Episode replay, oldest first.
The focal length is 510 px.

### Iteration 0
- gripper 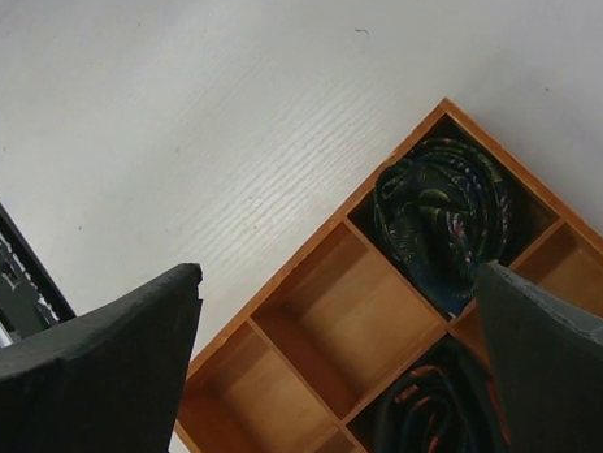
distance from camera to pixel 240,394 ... 35.7 cm

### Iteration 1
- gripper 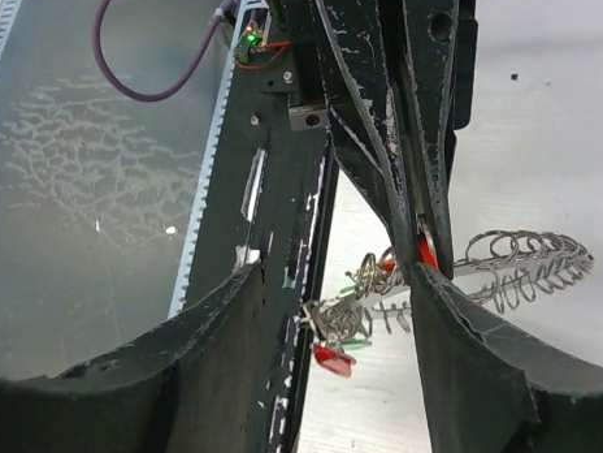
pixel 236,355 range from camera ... 10.8 cm
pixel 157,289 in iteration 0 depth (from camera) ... 12.0 cm
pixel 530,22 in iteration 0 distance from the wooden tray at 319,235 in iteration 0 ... 18.4 cm
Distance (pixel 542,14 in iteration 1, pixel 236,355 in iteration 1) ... 44.8 cm
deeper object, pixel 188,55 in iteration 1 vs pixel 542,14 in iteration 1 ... pixel 188,55 in iteration 1
